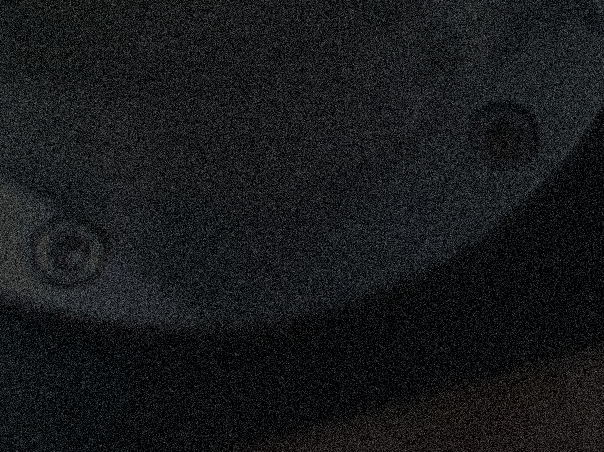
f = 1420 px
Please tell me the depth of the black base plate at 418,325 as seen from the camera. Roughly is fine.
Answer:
About 18 cm.
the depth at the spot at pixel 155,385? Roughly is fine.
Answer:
About 18 cm.
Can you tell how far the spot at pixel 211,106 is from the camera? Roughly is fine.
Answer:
About 15 cm.
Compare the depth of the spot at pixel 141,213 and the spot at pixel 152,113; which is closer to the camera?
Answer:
The spot at pixel 152,113.
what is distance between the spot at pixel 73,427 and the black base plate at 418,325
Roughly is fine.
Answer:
About 5 cm.
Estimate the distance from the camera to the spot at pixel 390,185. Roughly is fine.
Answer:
About 18 cm.
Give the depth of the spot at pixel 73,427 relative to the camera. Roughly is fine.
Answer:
About 18 cm.
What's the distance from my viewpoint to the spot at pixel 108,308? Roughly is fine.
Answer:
About 17 cm.
